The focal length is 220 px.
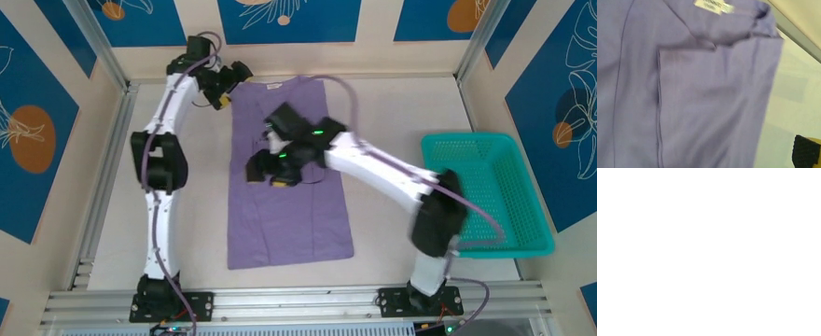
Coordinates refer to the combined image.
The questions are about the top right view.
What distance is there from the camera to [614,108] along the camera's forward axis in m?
0.183

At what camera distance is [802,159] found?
0.307 feet

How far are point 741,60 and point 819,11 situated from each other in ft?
0.491

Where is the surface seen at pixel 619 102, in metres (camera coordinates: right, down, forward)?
(-0.080, 0.017, 0.184)

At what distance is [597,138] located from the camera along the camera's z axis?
177mm

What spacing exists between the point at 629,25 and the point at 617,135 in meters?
0.100

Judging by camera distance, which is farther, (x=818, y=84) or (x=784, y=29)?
(x=818, y=84)

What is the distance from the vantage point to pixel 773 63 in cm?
36.5

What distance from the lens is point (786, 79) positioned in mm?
412

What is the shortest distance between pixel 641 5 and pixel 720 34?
110 mm

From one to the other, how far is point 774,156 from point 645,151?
1.005 ft

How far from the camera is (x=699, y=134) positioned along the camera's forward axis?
0.271 meters

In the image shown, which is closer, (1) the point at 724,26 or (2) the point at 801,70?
(1) the point at 724,26

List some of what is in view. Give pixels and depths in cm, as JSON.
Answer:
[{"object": "t-shirt", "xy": [620, 91], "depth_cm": 18.3}, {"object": "white label", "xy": [713, 3], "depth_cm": 24.1}]

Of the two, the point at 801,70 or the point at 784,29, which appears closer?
the point at 784,29

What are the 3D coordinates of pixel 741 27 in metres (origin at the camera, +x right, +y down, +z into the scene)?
(0.043, -0.075, 0.287)

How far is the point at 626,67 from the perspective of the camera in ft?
0.597

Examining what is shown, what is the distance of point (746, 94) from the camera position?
32.8 centimetres
